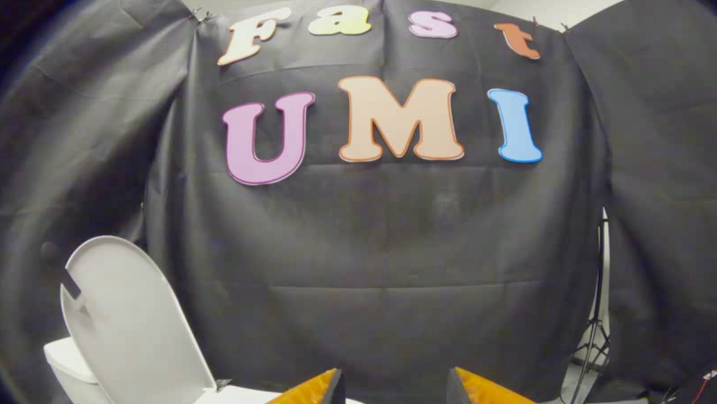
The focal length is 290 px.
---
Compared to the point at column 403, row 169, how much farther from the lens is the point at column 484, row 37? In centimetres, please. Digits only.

13.3

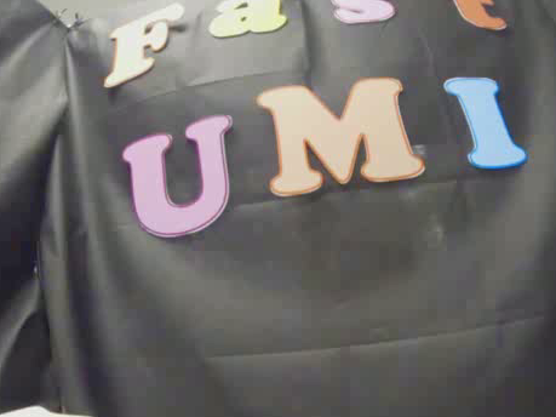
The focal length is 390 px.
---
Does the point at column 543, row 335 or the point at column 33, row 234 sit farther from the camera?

point at column 33, row 234

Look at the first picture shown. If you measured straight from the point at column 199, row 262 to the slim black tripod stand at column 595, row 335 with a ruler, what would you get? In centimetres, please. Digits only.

135.6

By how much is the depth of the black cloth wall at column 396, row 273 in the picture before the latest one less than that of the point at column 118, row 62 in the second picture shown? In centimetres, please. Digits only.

51.4

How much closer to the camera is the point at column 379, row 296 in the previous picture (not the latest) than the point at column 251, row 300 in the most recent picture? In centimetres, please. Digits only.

10.0

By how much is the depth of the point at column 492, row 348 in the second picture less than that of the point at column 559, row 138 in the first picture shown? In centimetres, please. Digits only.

9.7

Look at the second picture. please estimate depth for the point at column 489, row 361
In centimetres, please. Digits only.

62.9

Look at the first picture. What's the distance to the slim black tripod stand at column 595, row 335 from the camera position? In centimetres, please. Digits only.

66.4

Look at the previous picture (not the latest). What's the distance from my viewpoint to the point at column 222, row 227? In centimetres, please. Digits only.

72.8

